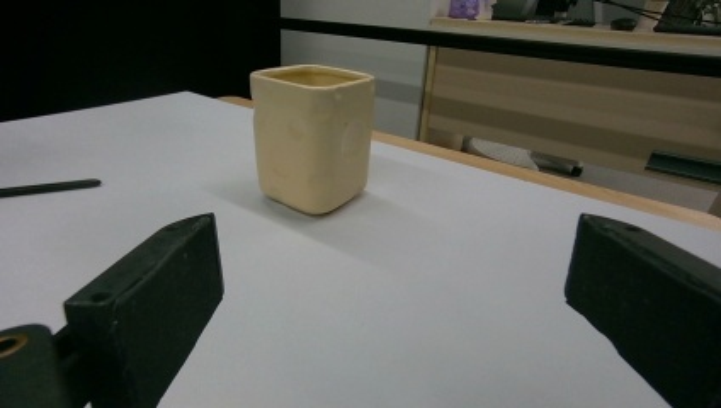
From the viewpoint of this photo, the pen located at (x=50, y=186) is 0.330 meters away.
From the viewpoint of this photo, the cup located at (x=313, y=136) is 0.273 meters away.
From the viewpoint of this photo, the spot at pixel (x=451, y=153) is 0.514 meters away.
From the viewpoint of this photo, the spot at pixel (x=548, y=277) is 0.256 meters away.
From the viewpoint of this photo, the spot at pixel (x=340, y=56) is 1.662 meters away.
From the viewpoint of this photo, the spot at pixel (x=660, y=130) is 1.130 meters away.
